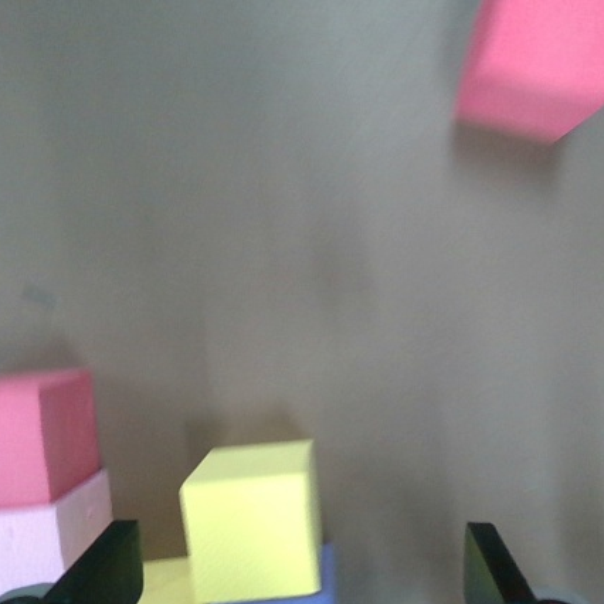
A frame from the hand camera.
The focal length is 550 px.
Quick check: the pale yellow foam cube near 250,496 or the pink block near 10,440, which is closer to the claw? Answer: the pale yellow foam cube
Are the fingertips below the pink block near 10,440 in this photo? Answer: yes
